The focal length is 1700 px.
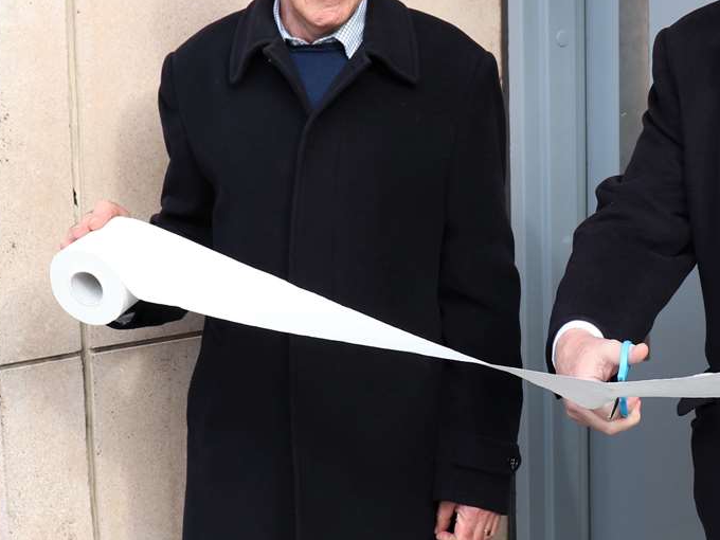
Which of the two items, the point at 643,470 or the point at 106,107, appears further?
the point at 643,470

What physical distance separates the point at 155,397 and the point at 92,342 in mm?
213

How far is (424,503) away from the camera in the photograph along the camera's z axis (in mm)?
3229

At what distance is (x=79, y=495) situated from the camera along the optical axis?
11.6 ft

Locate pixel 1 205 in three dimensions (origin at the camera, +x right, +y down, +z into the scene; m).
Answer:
(-0.69, -0.13, 3.34)

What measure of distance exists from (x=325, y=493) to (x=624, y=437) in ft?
5.03

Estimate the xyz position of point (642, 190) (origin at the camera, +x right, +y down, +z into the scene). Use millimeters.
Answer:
(477, -135, 2848)

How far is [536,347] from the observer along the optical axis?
449cm

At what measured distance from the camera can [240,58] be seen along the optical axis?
3.12 m

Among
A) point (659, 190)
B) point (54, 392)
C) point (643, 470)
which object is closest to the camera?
point (659, 190)

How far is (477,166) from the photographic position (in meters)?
3.16

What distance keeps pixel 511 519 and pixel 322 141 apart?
173 centimetres

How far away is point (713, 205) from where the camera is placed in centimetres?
279

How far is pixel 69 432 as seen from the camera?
3.52 m

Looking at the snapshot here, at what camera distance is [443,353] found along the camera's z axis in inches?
107

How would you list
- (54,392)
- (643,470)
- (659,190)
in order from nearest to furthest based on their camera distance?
(659,190), (54,392), (643,470)

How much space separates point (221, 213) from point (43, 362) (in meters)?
0.54

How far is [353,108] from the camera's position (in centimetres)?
309

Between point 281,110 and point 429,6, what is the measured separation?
1.09 meters

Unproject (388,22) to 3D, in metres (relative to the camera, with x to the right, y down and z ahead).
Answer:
(0.05, -0.45, 3.10)

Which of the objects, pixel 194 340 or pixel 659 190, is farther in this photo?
pixel 194 340

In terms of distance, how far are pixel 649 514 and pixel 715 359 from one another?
1.66 m

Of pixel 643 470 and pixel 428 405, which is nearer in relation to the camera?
pixel 428 405
